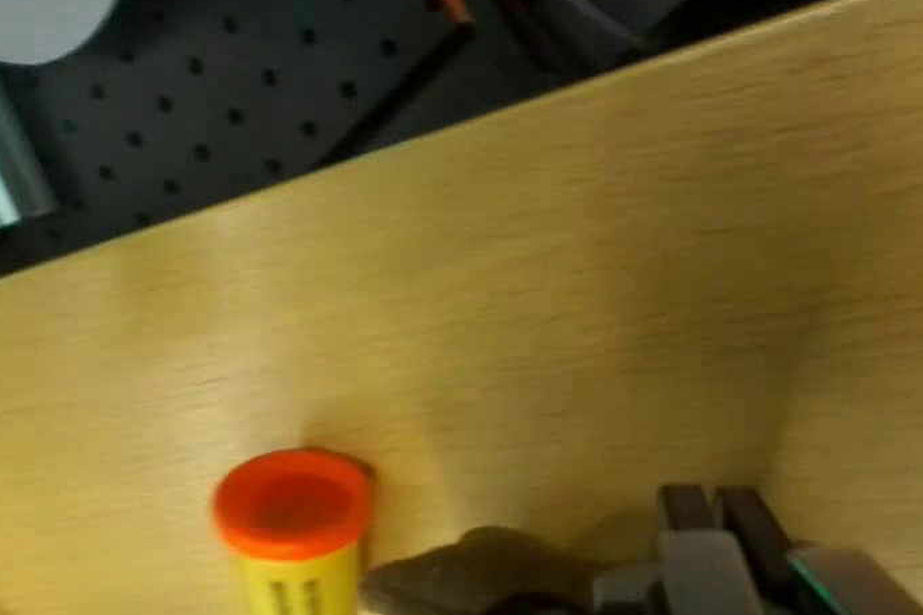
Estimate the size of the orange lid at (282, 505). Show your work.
Real size ~ 4.8 cm
Endpoints: (212, 505), (371, 505)
Size in pixels = 371 - 212 = 159 px
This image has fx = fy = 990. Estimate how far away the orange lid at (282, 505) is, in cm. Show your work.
Distance from the camera = focal length * real size / size in pixels = 990 * 4.8 / 159 = 29.9 cm
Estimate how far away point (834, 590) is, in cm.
12.3
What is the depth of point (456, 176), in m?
0.274
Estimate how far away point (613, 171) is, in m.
0.257
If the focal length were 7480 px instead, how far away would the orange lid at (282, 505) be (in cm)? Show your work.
Distance from the camera = focal length * real size / size in pixels = 7480 * 4.8 / 159 = 225.8 cm
